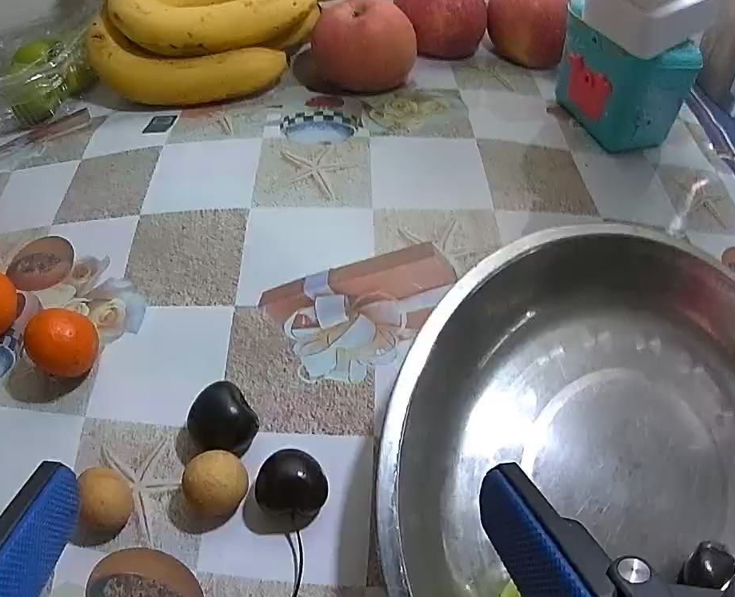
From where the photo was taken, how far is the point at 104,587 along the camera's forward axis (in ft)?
0.502

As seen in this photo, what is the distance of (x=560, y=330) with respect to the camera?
21.9 cm

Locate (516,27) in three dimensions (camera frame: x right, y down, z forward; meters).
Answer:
(0.122, -0.205, 0.323)

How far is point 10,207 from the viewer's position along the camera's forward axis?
0.891ft

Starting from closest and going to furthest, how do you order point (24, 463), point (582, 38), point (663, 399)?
point (24, 463), point (663, 399), point (582, 38)

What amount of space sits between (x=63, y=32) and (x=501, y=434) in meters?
0.490

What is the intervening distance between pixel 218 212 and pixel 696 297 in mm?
259

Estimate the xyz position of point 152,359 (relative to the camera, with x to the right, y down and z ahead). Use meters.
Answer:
(-0.100, 0.028, 0.212)

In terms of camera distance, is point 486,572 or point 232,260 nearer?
point 486,572

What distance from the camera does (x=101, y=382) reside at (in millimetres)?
204

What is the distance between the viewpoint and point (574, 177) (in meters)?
0.278

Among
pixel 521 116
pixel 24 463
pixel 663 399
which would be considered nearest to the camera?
pixel 24 463

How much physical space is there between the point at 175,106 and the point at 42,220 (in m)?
0.131

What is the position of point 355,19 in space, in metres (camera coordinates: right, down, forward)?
(0.000, -0.182, 0.284)

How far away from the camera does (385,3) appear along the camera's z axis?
0.287 meters

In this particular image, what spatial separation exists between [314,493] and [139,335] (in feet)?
0.387

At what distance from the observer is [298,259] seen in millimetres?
240

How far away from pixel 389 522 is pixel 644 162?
0.289 metres

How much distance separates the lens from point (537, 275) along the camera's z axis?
8.32 inches

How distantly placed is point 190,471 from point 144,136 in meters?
0.240

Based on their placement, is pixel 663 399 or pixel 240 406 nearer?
pixel 240 406

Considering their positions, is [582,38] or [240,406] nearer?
[240,406]

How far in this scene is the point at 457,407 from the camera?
0.633 ft
